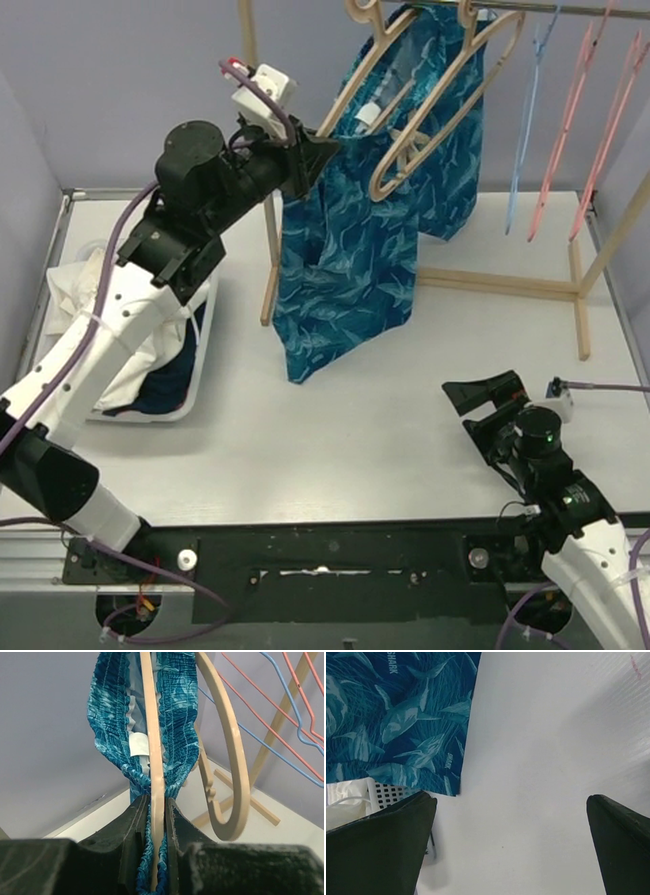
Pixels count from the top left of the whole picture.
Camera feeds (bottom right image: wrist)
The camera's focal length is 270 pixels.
> which one closer to camera, the basket located at (x=388, y=793) or the spot at pixel (x=598, y=744)? Use a full sentence.
When the basket located at (x=388, y=793) and the spot at pixel (x=598, y=744) are compared by distance to the camera, the closer is the spot at pixel (x=598, y=744).
> How much is the distance from the spot at pixel (x=533, y=659) to the basket located at (x=388, y=793)? (Unit: cm) Use a full sentence.
The spot at pixel (x=533, y=659) and the basket located at (x=388, y=793) are 41.3 cm apart.
> Which lies at the greater depth: the spot at pixel (x=476, y=748) or the spot at pixel (x=574, y=710)? Use a full sentence.
Seen from the camera, of the spot at pixel (x=476, y=748) and the spot at pixel (x=574, y=710) the further one is the spot at pixel (x=476, y=748).
> Tell me the distance from the camera to the spot at pixel (x=369, y=663). (Unit: cm) Use a full sentence.
The distance from the camera to the spot at pixel (x=369, y=663) is 29.1 cm.
> Tell me the distance from the camera to the spot at pixel (x=533, y=659). (Unit: cm) Use a full sentence.
The distance between the lens and the spot at pixel (x=533, y=659) is 22.7 cm.
> Find the depth of the spot at pixel (x=485, y=715). (Unit: cm) Use a full sentence.
The spot at pixel (x=485, y=715) appears at a camera distance of 31.5 cm.
> If you stretched a string from the spot at pixel (x=369, y=663) straight to the spot at pixel (x=434, y=864), how long would it be? (Unit: cm) Use a full sentence.
The direct distance between the spot at pixel (x=369, y=663) and the spot at pixel (x=434, y=864) works out to 43.2 cm.
> Distance of the spot at pixel (x=434, y=864) from the lens? (Unit: cm) Use a full sentence.
The camera is separated from the spot at pixel (x=434, y=864) by 58.8 cm.
